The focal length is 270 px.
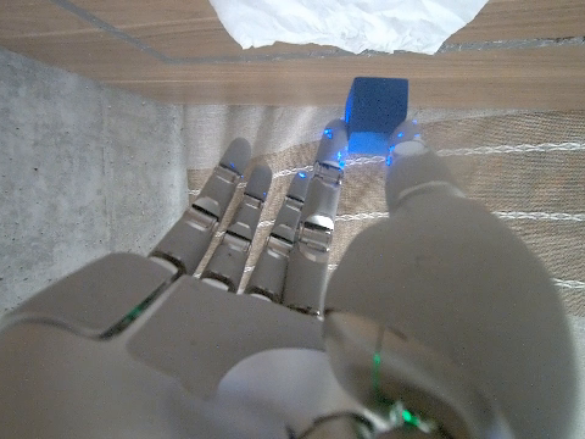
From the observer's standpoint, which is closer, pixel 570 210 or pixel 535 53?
pixel 535 53

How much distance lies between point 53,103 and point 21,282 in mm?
274

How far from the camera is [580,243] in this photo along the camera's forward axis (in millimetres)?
475

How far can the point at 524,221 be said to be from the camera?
0.497 meters

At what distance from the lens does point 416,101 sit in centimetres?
47.6

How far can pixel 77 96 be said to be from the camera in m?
0.475

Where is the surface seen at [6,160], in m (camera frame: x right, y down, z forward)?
(-0.422, -0.080, 0.390)

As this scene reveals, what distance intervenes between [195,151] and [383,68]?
1.682 ft

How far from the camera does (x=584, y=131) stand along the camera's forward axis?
462mm

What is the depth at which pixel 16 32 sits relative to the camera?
312mm

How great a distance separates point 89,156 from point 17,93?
0.132m

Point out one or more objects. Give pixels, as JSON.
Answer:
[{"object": "blue block", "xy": [378, 104]}]

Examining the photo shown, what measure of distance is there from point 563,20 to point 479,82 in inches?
6.13

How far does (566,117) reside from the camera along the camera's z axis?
46.8cm

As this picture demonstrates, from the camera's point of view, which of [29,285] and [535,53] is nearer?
[535,53]

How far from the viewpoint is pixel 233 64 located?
36.3cm

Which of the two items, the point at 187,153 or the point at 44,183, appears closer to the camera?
the point at 44,183

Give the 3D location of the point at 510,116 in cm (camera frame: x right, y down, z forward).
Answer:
(37.2, -16.3, 48.8)
